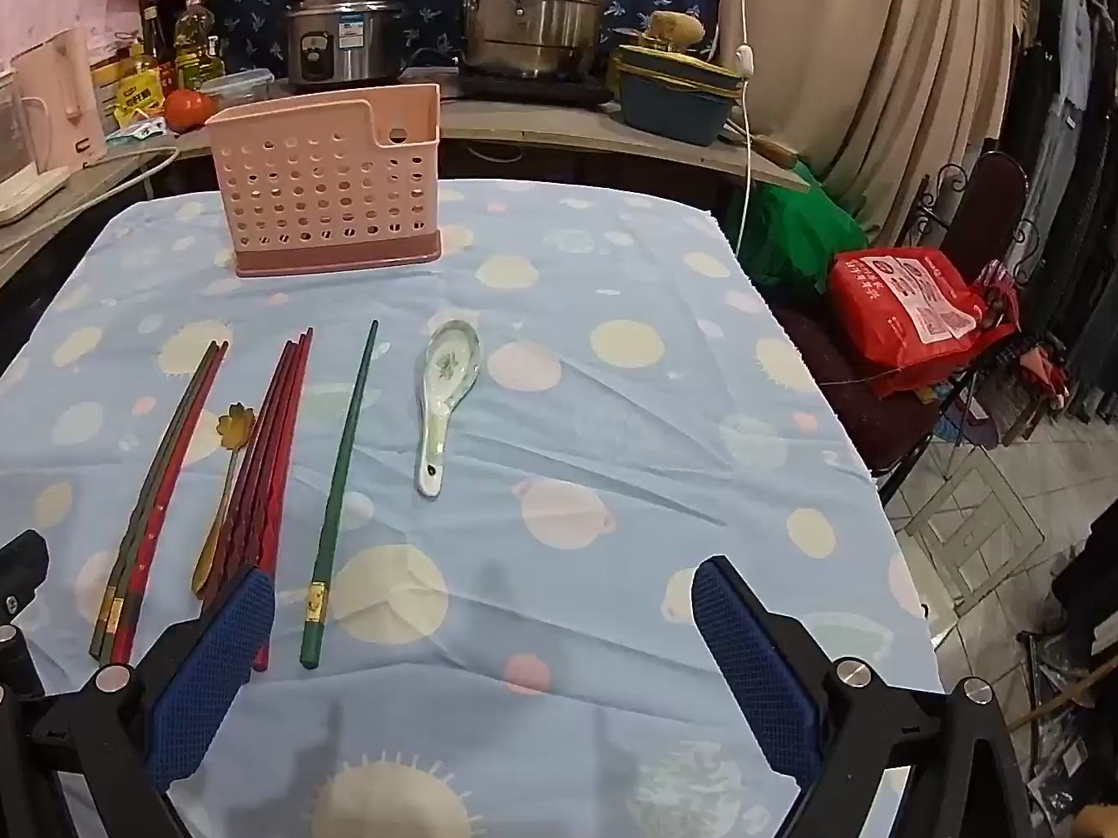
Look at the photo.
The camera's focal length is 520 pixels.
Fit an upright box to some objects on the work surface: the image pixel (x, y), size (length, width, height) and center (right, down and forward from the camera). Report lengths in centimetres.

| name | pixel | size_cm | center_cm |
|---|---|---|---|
| white ceramic spoon | [452, 353] | [11.9, 3.0, 1.8] | [-6.9, -1.1, 29.0] |

